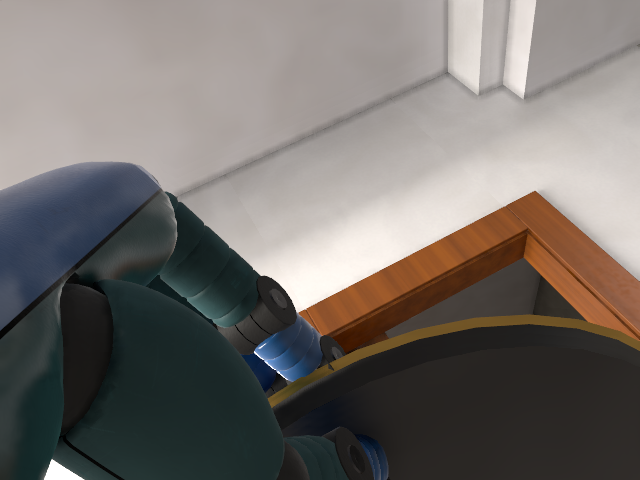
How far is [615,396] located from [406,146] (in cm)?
246.2

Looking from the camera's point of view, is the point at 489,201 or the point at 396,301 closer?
the point at 396,301

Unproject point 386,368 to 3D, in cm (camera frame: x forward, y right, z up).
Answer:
(15.4, 1.8, -3.5)

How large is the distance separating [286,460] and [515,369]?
0.084 m

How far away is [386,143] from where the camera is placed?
2610 mm

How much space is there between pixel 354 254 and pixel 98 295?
2.157 m

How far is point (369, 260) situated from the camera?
220.5 centimetres

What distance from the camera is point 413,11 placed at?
8.322ft

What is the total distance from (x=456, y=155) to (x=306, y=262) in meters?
0.827

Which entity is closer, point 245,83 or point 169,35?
point 169,35

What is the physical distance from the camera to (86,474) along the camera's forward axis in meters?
0.084

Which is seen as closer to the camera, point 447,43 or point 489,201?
point 489,201

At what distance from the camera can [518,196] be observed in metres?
2.282

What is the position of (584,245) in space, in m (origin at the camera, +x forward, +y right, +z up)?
(2.058, 0.954, -0.020)

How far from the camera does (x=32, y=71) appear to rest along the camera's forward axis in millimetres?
1987

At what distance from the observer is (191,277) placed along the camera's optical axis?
13.8 centimetres

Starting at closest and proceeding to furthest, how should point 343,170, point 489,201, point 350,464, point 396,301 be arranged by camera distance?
point 350,464 < point 396,301 < point 489,201 < point 343,170

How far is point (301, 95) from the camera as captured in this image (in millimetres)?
2564

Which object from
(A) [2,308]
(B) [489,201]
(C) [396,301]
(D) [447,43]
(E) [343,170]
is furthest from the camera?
(D) [447,43]

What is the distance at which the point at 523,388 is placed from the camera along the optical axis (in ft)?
0.547

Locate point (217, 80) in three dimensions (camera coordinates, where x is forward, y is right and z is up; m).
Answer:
(2.329, -0.418, 0.651)

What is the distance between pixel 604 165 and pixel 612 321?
71.8cm
